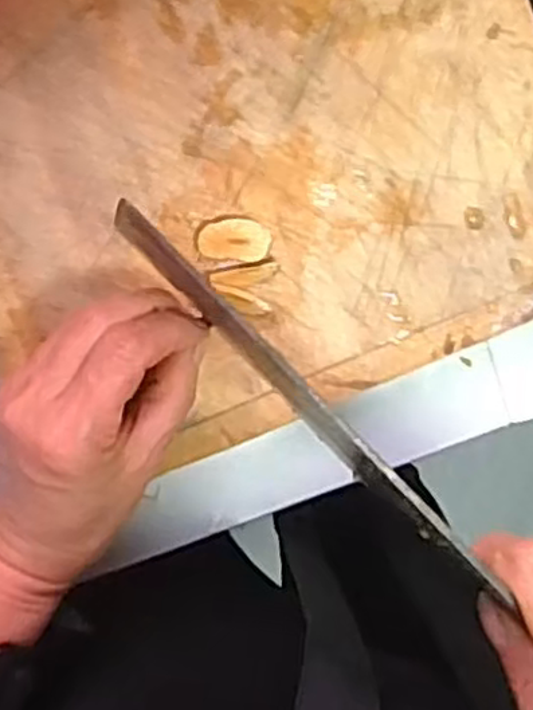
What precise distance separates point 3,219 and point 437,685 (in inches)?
10.90

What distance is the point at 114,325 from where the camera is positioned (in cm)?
32.5

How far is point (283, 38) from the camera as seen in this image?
1.182 ft

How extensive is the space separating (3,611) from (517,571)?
0.188 metres

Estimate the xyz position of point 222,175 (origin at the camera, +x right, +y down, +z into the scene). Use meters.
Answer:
(-0.020, -0.081, 0.373)

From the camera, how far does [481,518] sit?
52.54 inches

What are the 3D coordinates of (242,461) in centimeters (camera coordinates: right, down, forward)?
(-1.3, 4.9, 43.1)

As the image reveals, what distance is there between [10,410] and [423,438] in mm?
212

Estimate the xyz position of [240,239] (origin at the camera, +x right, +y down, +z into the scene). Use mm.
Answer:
(-11, -51, 370)

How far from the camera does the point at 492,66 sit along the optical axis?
0.373m

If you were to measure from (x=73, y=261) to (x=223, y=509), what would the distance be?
0.483 ft

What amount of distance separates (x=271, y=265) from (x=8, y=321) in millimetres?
118

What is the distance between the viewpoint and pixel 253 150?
1.219 feet

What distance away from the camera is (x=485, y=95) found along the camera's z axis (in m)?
0.377

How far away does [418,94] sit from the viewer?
37.4 centimetres

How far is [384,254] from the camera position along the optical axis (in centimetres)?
38.9

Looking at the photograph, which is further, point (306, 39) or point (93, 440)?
point (306, 39)

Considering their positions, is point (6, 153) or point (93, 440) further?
point (6, 153)

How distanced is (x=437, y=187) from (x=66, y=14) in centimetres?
18.2

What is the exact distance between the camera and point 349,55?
0.364 meters
